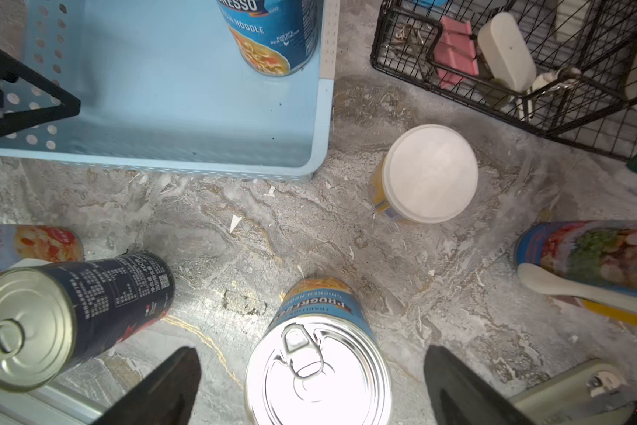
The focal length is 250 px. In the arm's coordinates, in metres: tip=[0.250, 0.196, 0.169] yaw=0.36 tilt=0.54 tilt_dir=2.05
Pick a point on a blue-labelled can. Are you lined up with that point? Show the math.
Blue-labelled can: pixel (317, 368)
Spot straight below the gripper: (324, 319)
Gap right in the picture ≈ -0.003 m
Gap up in the picture ≈ -0.026 m
Picture right, in the arm's axes = (cos(yaw), sin(yaw)) = (cos(0.36), sin(0.36)) = (0.936, 0.352)
Picture up, in the arm's axes = (-sin(yaw), cos(yaw)) = (-0.352, 0.936)
Move = gap right × picture right + gap up × picture up = -0.003 × (0.936, 0.352) + (-0.026) × (-0.352, 0.936) = (0.006, -0.025) m
Target = tip + move = (0.250, 0.196) + (0.006, -0.025) = (0.256, 0.171) m
Length of the move = √(0.006² + (-0.025)²) = 0.026 m
Lined up (within 0.02 m)? 0.026 ≥ 0.02, so no
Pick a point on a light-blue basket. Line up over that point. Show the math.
Light-blue basket: pixel (181, 109)
Spot straight below the gripper: (324, 319)
Gap right in the picture ≈ -0.160 m
Gap up in the picture ≈ 0.171 m
Picture right, in the arm's axes = (cos(yaw), sin(yaw)) = (cos(0.36), sin(0.36)) = (0.936, 0.352)
Picture up, in the arm's axes = (-sin(yaw), cos(yaw)) = (-0.352, 0.936)
Move = gap right × picture right + gap up × picture up = -0.160 × (0.936, 0.352) + 0.171 × (-0.352, 0.936) = (-0.210, 0.104) m
Target = tip + move = (0.250, 0.196) + (-0.210, 0.104) = (0.040, 0.300) m
Length of the move = √((-0.210)² + 0.104²) = 0.234 m
Lined up to begin with (within 0.02 m)? 0.234 ≥ 0.02, so no
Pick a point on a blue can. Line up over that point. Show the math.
Blue can: pixel (272, 26)
Spot straight below the gripper: (324, 319)
Gap right in the picture ≈ -0.043 m
Gap up in the picture ≈ 0.198 m
Picture right, in the arm's axes = (cos(yaw), sin(yaw)) = (cos(0.36), sin(0.36)) = (0.936, 0.352)
Picture up, in the arm's axes = (-sin(yaw), cos(yaw)) = (-0.352, 0.936)
Move = gap right × picture right + gap up × picture up = -0.043 × (0.936, 0.352) + 0.198 × (-0.352, 0.936) = (-0.110, 0.170) m
Target = tip + move = (0.250, 0.196) + (-0.110, 0.170) = (0.140, 0.366) m
Length of the move = √((-0.110)² + 0.170²) = 0.202 m
Lined up to begin with (within 0.02 m)? 0.202 ≥ 0.02, so no
